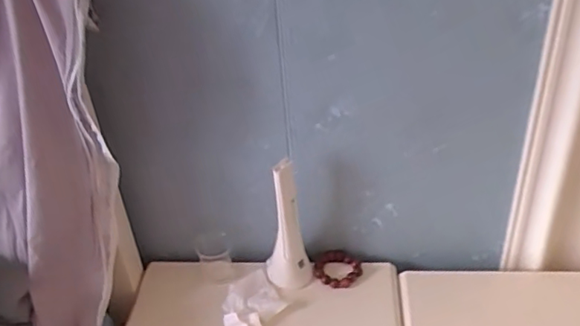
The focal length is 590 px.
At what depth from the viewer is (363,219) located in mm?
1147

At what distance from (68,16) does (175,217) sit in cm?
46.9

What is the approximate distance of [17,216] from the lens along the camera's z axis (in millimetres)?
1004

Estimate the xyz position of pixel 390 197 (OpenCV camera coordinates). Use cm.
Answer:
(19.2, 6.6, 111.8)

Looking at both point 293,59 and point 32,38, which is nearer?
point 32,38

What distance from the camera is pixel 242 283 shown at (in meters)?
1.13

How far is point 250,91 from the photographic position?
1025 mm

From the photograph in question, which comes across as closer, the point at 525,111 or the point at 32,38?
the point at 32,38

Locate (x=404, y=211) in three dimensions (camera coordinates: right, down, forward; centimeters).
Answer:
(22.2, 9.4, 113.2)

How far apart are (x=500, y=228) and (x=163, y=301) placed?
0.67 meters

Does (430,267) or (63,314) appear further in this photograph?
(430,267)

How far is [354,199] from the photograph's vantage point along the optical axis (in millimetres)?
1117

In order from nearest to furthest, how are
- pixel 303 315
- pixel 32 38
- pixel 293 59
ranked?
1. pixel 32 38
2. pixel 293 59
3. pixel 303 315

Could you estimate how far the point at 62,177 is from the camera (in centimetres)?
96.0

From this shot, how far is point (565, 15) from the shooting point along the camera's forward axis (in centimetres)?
87.3

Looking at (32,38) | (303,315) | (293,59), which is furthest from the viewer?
(303,315)

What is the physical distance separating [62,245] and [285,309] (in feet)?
1.35

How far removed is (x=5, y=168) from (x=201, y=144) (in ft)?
1.09

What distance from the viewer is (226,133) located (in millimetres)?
1070

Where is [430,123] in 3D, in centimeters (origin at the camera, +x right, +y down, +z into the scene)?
(24.2, -6.9, 101.2)

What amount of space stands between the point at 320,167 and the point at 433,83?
0.829 ft

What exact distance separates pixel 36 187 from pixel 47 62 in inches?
9.20

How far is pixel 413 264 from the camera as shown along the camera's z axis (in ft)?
3.89
